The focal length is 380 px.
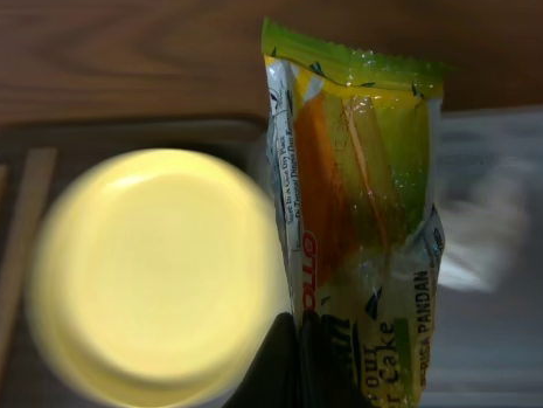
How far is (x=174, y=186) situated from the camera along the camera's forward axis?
296 mm

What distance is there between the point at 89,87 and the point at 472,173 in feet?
1.049

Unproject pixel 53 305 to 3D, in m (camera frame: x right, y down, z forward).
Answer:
(-0.165, 0.077, 0.293)

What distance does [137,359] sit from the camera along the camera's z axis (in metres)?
0.281

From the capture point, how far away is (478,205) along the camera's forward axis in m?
0.261

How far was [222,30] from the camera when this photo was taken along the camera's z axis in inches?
12.77

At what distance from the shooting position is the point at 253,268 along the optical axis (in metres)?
0.271

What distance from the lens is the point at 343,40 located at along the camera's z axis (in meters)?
0.306

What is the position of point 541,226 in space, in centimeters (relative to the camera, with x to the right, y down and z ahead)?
(18.8, 1.5, 25.2)

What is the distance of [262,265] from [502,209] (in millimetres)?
174

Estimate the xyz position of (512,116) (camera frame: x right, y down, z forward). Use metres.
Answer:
(0.180, -0.065, 0.272)

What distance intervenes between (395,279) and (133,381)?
241 mm

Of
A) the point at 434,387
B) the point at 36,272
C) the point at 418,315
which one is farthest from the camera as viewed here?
the point at 36,272

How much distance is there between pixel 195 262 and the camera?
11.27 inches

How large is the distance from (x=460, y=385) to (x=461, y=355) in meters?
0.019

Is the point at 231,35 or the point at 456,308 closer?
the point at 456,308

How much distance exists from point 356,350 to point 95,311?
0.252 m

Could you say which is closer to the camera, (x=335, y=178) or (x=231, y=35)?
(x=335, y=178)

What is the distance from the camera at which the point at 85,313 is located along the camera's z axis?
0.293 m

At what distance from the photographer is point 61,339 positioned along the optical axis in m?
0.286

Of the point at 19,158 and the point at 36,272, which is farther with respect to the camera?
the point at 19,158

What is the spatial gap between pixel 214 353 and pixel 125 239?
0.363 ft

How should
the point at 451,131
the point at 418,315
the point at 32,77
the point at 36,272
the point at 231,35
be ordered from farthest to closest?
1. the point at 32,77
2. the point at 231,35
3. the point at 36,272
4. the point at 451,131
5. the point at 418,315
